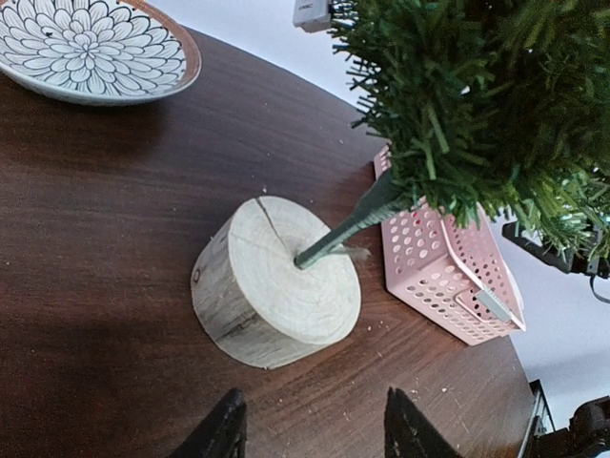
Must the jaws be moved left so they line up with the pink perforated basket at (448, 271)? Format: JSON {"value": false}
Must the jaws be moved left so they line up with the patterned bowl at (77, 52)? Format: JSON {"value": true}
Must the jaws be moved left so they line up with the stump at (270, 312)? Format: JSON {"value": true}
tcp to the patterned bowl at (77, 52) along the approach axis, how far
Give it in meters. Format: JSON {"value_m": 0.170}
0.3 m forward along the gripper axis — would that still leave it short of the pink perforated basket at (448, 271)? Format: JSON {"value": false}
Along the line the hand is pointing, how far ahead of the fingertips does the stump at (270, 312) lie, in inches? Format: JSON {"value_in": 2.2}
